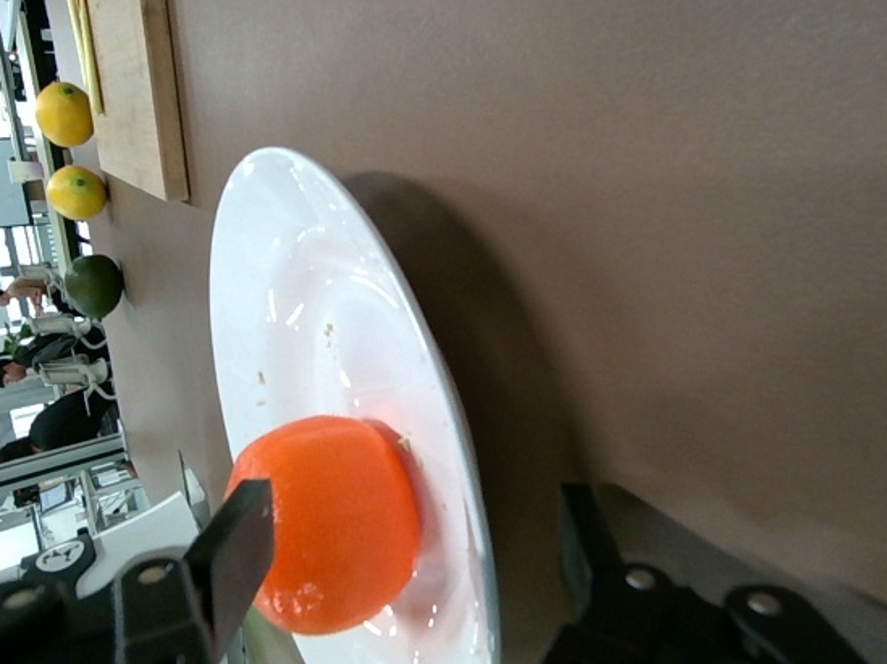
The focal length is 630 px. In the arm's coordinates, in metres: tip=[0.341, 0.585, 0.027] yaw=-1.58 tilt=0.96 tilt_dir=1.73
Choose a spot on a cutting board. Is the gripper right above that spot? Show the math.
Cutting board: at (138, 128)
Where the gripper would land: (518, 465)
Gap right in the picture ~ -0.419 m
Gap up in the picture ~ 0.093 m
Picture right, in the arm's axes = (cos(yaw), sin(yaw)) = (cos(-1.58), sin(-1.58)) = (-0.009, -1.000)
Picture up, in the arm's axes = (-sin(yaw), cos(yaw)) = (1.000, -0.009)
Move = gap right * picture right + gap up * picture up = -0.419 * (-0.009, -1.000) + 0.093 * (1.000, -0.009) = (0.097, 0.418) m
Target = tip + move = (0.341, 0.585) + (0.097, 0.418) = (0.438, 1.003) m
Length of the move = sqrt(0.097**2 + 0.418**2) = 0.429 m
Lined up (within 0.02 m)? 0.429 >= 0.02, so no
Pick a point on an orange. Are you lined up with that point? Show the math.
Orange: at (346, 521)
Where the gripper would land: (518, 465)
Gap right in the picture ~ -0.039 m
Gap up in the picture ~ -0.025 m
Picture right, in the arm's axes = (cos(yaw), sin(yaw)) = (cos(-1.58), sin(-1.58)) = (-0.009, -1.000)
Picture up, in the arm's axes = (-sin(yaw), cos(yaw)) = (1.000, -0.009)
Move = gap right * picture right + gap up * picture up = -0.039 * (-0.009, -1.000) + (-0.025) * (1.000, -0.009) = (-0.025, 0.039) m
Target = tip + move = (0.341, 0.585) + (-0.025, 0.039) = (0.316, 0.624) m
Length of the move = sqrt((-0.025)**2 + 0.039**2) = 0.046 m
Lined up (within 0.02 m)? 0.046 >= 0.02, so no
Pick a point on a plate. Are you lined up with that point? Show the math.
Plate: at (320, 333)
Where the gripper would land: (518, 465)
Gap right in the picture ~ -0.122 m
Gap up in the picture ~ 0.008 m
Picture right, in the arm's axes = (cos(yaw), sin(yaw)) = (cos(-1.58), sin(-1.58)) = (-0.009, -1.000)
Picture up, in the arm's axes = (-sin(yaw), cos(yaw)) = (1.000, -0.009)
Move = gap right * picture right + gap up * picture up = -0.122 * (-0.009, -1.000) + 0.008 * (1.000, -0.009) = (0.009, 0.122) m
Target = tip + move = (0.341, 0.585) + (0.009, 0.122) = (0.350, 0.707) m
Length of the move = sqrt(0.009**2 + 0.122**2) = 0.122 m
Lined up (within 0.02 m)? 0.122 >= 0.02, so no
